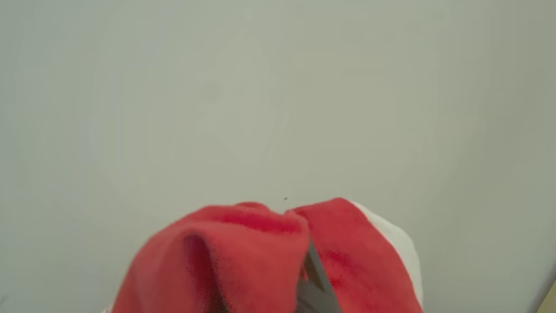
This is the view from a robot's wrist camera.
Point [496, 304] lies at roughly 77.0 cm from the camera.
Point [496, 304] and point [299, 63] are 70.5 cm apart.
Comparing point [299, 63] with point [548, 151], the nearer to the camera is point [299, 63].
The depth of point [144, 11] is 44.6 cm.
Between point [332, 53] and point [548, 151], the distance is 46.9 cm.
